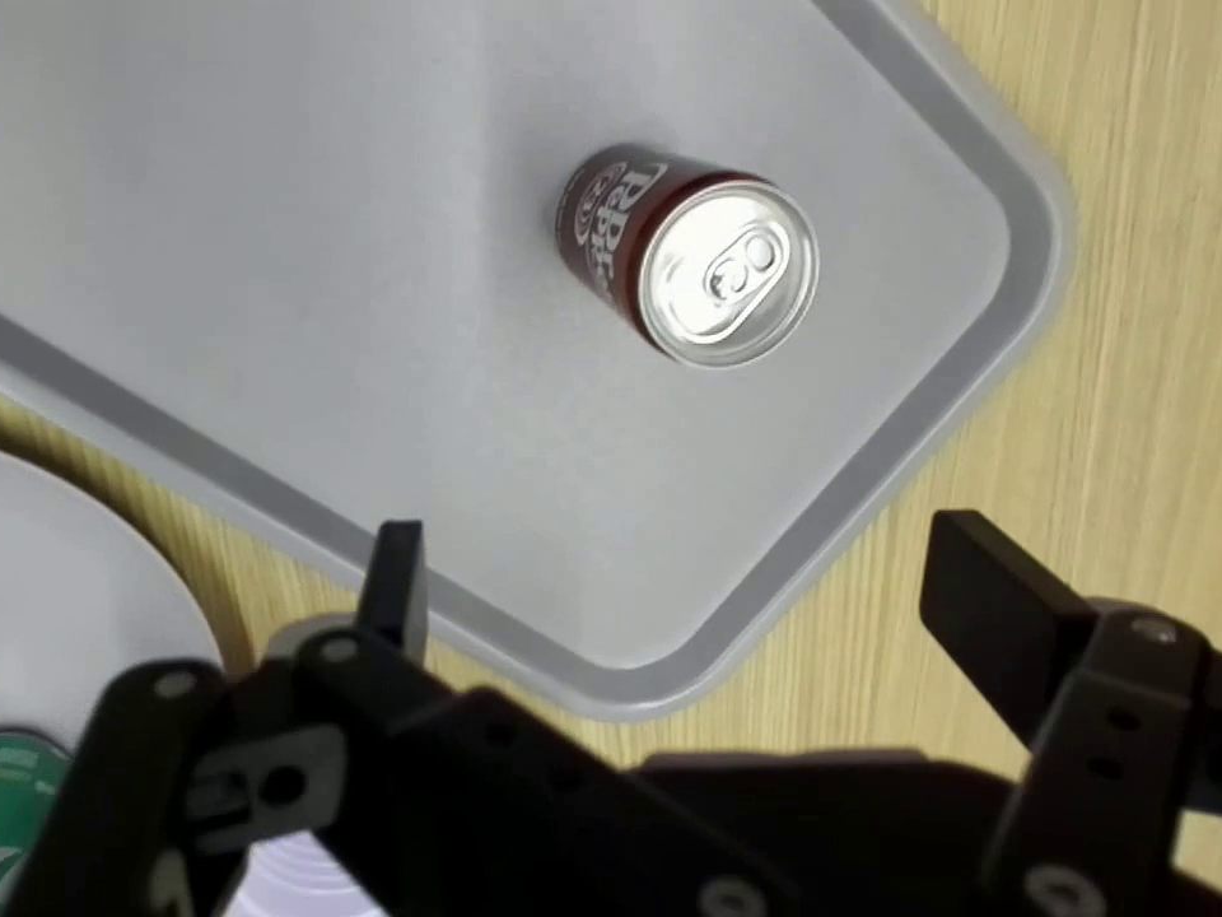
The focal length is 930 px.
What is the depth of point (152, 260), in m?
0.34
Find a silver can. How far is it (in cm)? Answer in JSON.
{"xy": [681, 237], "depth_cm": 25.9}
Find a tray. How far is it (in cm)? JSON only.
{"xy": [183, 205], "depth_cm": 33.2}
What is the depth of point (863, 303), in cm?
39.0
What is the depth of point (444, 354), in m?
0.37
